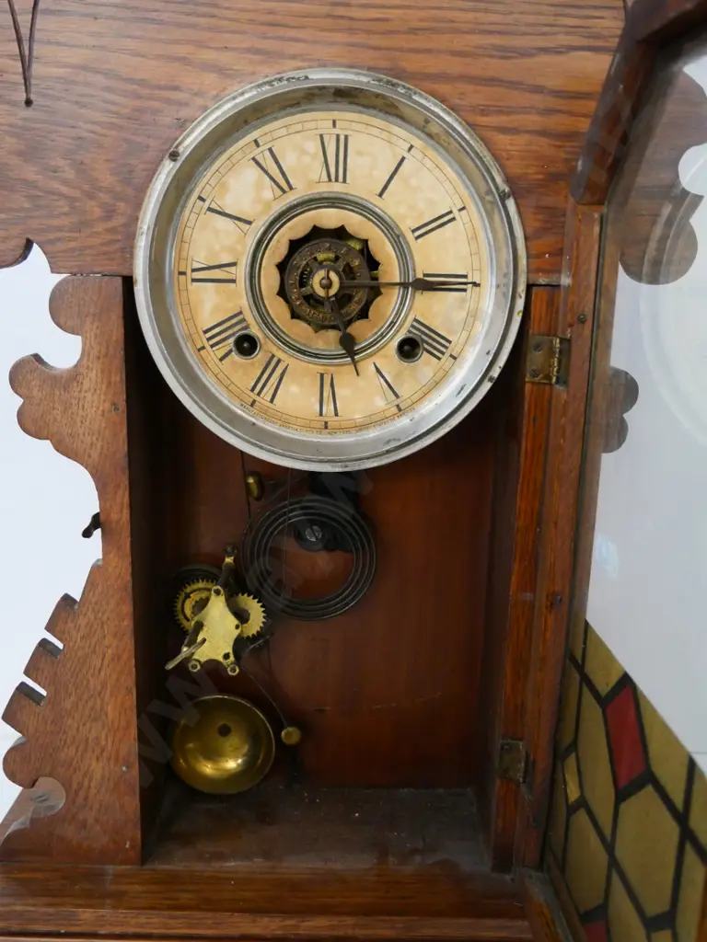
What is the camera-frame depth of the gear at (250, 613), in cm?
43.7
